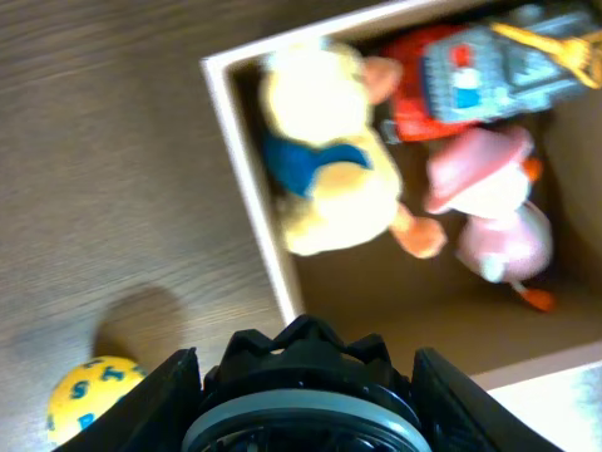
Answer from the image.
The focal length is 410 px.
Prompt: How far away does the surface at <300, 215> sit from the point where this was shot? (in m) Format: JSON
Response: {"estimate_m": 0.220}

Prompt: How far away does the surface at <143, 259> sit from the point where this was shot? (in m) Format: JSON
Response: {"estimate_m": 0.288}

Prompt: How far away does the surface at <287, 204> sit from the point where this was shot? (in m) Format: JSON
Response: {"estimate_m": 0.224}

